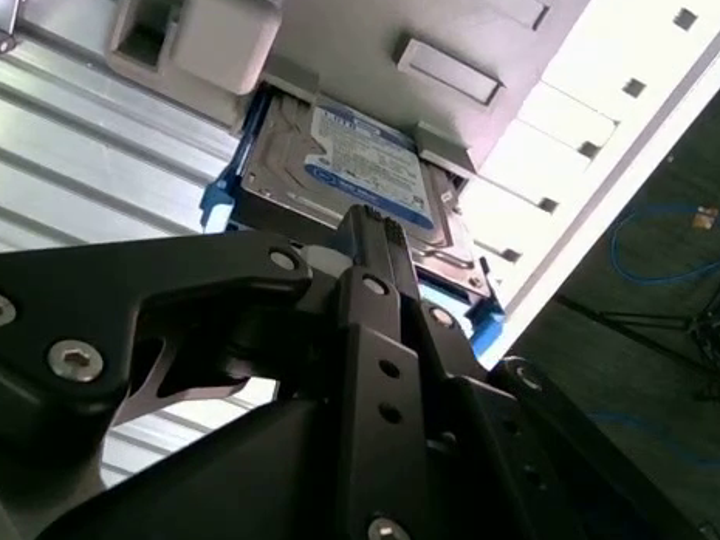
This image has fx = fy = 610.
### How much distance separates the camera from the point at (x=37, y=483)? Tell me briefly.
The point at (x=37, y=483) appears at a camera distance of 0.068 metres.

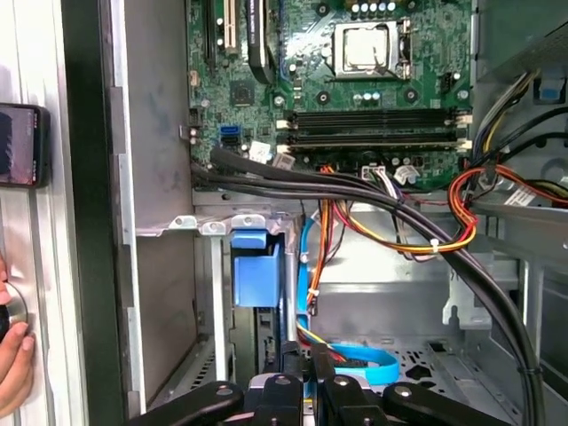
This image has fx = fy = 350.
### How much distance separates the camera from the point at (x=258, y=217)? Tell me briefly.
The point at (x=258, y=217) appears at a camera distance of 0.177 metres.

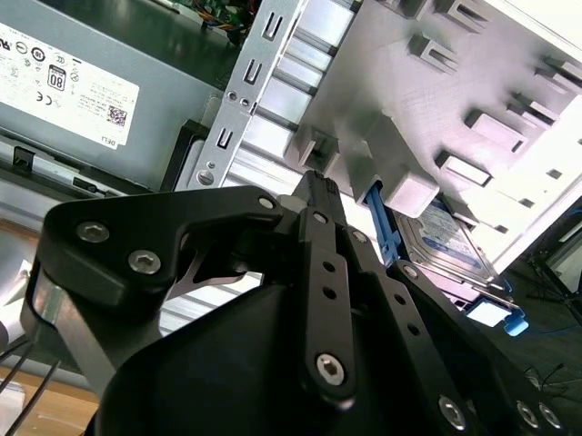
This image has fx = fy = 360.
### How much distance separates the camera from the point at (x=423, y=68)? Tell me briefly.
The point at (x=423, y=68) appears at a camera distance of 0.323 metres.

